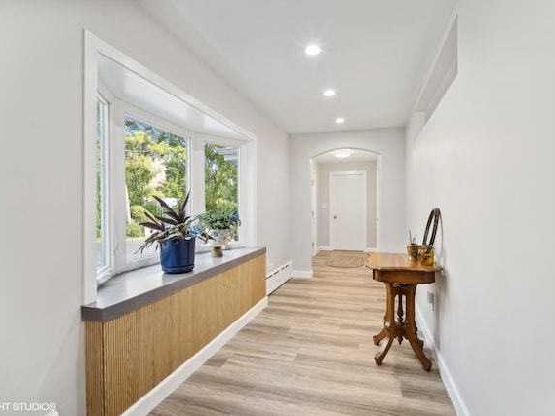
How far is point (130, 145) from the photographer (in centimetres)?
242

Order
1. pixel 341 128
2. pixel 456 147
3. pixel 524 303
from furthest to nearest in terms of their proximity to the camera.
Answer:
pixel 341 128 → pixel 456 147 → pixel 524 303

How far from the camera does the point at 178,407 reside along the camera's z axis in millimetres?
1792

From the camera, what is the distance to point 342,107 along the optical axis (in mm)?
3631

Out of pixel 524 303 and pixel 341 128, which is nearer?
pixel 524 303

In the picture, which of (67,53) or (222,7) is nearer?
(67,53)

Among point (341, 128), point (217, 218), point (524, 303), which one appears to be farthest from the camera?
point (341, 128)

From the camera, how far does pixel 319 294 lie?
4.08m

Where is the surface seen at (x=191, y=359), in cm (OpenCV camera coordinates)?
(-62, 111, 215)

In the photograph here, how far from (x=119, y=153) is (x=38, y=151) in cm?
100

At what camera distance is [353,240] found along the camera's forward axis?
7892 millimetres

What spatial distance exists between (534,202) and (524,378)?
23.8 inches

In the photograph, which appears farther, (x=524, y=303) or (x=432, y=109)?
(x=432, y=109)

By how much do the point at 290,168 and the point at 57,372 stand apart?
417 cm

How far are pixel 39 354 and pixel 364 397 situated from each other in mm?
1765

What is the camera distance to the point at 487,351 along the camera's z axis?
1275 millimetres

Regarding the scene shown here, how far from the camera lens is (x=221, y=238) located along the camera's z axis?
3.17 metres

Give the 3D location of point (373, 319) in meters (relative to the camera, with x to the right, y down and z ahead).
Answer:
(1.04, 1.21, 3.13)

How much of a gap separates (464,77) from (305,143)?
348 centimetres

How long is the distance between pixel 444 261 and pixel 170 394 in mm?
2054

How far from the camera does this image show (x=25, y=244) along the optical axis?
1229 millimetres

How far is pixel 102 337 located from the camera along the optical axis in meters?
1.45

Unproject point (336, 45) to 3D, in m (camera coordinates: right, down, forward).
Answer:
(0.46, -1.27, 2.26)
